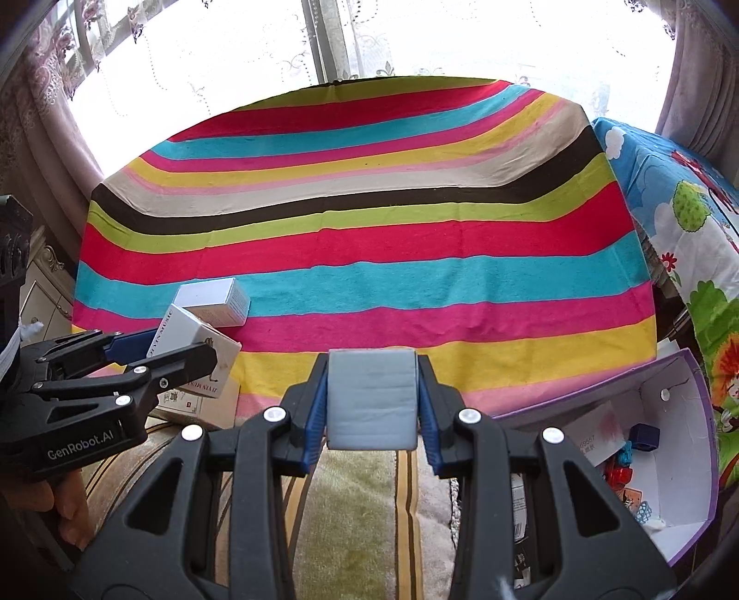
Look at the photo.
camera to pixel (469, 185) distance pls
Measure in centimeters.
39.6 cm
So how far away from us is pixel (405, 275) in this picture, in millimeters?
297 mm
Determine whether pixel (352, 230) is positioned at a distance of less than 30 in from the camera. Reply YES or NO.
YES
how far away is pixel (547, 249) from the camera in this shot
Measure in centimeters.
29.6 cm
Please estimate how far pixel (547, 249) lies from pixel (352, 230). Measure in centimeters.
24.6 cm
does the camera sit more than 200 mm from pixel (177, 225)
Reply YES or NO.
YES
